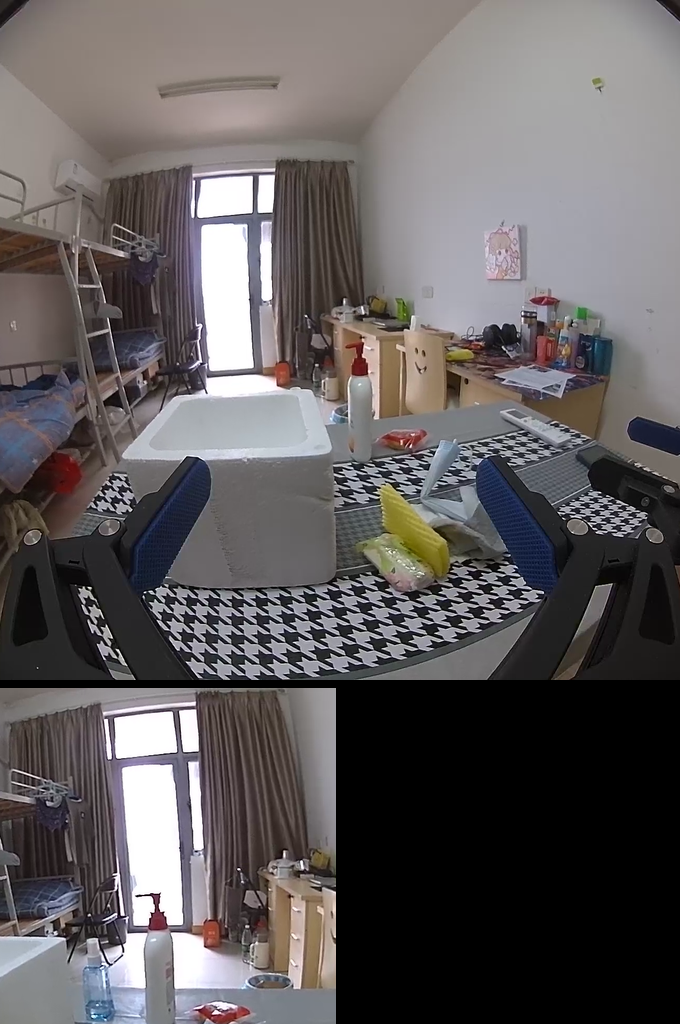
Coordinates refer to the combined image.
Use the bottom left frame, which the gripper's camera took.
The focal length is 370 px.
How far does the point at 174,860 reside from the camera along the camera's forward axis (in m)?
4.227

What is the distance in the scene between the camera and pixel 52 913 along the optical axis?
3306mm

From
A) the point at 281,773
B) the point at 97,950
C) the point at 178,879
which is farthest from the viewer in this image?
the point at 178,879

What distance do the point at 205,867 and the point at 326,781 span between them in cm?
163.9

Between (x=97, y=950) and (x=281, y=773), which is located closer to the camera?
(x=97, y=950)

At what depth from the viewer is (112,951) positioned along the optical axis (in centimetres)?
342.8

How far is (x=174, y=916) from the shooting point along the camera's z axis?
421.4cm

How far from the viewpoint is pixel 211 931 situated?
355.2 centimetres

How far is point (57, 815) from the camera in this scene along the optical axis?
10.412 ft

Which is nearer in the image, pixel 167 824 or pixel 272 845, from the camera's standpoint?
pixel 272 845

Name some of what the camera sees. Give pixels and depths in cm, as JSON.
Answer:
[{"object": "blue spray bottle", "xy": [98, 981], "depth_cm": 52.5}, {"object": "red snack packet", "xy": [221, 1011], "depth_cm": 49.0}, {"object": "pump lotion bottle", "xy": [158, 968], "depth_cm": 47.8}]

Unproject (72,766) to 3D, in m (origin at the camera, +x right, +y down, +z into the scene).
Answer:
(-1.078, -1.091, 4.116)

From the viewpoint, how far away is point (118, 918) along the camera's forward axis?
3.542 metres

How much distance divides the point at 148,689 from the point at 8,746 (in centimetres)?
186.6

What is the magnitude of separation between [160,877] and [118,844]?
0.620 meters

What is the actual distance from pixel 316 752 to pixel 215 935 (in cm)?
206.3

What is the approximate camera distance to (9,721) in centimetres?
427.2

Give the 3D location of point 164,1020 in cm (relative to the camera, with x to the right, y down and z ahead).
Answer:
(-0.2, 23.1, 47.9)
